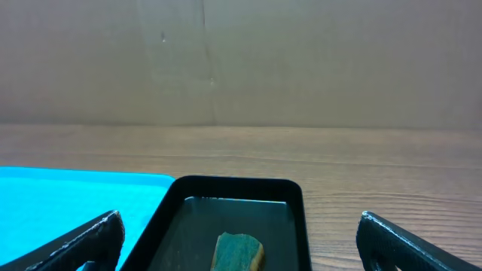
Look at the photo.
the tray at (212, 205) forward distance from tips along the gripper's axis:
22 centimeters
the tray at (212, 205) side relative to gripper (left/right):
Left
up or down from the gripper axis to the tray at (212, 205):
Down
